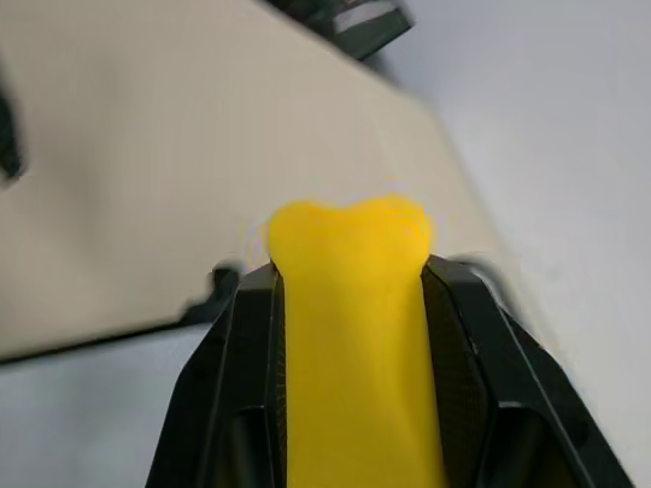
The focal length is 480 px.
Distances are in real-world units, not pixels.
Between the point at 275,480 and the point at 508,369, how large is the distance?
35 millimetres

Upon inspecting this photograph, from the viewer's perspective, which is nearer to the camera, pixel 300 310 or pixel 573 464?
pixel 573 464

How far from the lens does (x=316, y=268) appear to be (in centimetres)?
9.0

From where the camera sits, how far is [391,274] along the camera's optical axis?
0.09 metres

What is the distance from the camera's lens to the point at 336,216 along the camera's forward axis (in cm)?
9.5

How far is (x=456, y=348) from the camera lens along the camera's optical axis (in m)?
0.07

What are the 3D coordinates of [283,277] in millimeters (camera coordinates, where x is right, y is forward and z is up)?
(-8, 90, -6)

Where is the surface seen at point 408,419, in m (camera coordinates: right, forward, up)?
(0.013, 0.078, -0.028)

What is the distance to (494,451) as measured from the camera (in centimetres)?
6.4

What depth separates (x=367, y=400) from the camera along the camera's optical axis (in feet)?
0.26

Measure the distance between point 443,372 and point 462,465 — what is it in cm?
1.4

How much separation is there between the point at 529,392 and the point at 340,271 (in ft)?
0.12

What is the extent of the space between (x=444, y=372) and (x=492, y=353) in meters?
0.01

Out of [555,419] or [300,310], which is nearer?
[555,419]

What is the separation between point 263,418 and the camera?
0.06 m

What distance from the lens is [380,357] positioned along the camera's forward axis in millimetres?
82

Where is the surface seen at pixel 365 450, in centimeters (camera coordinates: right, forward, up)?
(0.6, 7.4, -3.2)

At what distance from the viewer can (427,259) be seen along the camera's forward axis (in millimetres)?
93

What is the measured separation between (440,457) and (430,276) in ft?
0.10

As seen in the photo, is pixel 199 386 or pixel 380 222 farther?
pixel 380 222

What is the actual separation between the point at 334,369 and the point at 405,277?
0.02 metres
